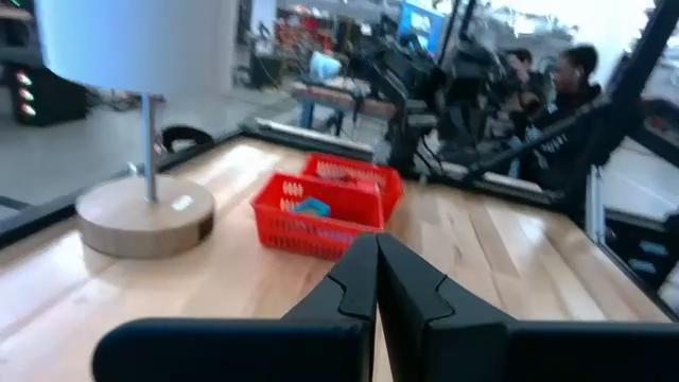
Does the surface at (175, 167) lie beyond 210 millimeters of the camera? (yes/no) Yes.
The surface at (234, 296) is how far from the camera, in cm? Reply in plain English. The surface at (234, 296) sits 30.0 centimeters from the camera.
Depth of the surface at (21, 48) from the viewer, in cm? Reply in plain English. The camera sees the surface at (21, 48) at a depth of 236.5 centimeters.
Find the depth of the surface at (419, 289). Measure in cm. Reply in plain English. The distance from the camera to the surface at (419, 289) is 6.9 centimeters.
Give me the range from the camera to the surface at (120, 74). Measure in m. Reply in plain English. From the viewpoint of this photo, the surface at (120, 74) is 0.280 meters away.
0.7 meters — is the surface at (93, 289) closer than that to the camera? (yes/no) Yes.
